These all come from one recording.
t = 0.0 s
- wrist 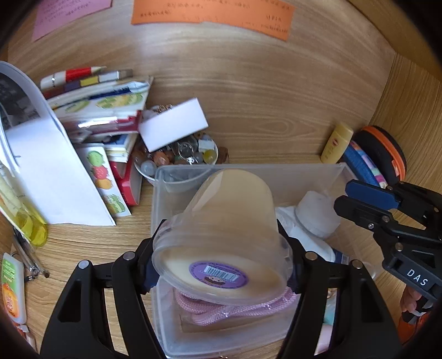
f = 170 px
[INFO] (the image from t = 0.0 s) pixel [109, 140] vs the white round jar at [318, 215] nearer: pixel [109, 140]
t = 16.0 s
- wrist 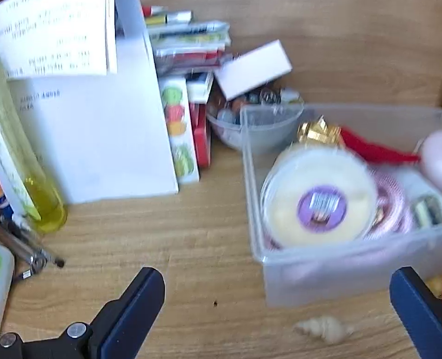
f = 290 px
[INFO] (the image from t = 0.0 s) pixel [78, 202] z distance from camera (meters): 0.14
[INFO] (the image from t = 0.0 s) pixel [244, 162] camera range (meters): 0.30
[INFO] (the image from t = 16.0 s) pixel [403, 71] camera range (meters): 0.32
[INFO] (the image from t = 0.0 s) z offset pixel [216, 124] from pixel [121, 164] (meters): 0.11
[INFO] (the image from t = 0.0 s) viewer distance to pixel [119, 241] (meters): 0.17
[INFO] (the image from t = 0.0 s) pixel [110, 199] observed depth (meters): 0.16
